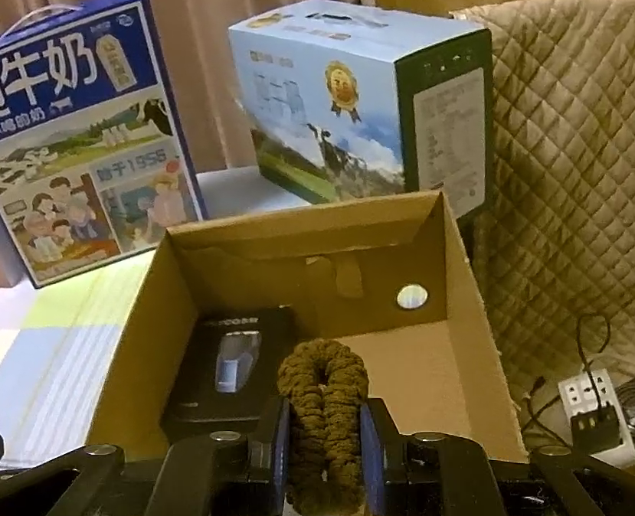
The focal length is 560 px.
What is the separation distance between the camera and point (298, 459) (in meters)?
0.125

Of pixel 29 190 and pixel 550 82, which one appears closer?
pixel 29 190

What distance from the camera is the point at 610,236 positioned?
704 millimetres

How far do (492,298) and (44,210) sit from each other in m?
0.565

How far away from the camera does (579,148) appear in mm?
637

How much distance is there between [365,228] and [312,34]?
22.3 cm

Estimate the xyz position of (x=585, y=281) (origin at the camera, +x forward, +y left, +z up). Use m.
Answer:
(0.743, -0.374, -0.031)

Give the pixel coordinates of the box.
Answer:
[466,297]

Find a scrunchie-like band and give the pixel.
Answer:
[322,418]

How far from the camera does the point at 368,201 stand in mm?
408

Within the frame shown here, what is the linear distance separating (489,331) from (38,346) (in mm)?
453

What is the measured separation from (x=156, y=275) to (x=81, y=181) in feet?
0.766

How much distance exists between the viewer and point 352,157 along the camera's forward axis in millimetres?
541

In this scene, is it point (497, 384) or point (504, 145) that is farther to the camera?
point (504, 145)

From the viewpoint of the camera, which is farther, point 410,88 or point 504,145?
point 504,145

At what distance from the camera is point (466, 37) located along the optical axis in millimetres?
467

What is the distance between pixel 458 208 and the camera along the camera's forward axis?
1.834 feet

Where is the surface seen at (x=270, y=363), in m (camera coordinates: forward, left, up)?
(0.401, 0.033, -0.074)

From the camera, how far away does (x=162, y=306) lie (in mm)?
398
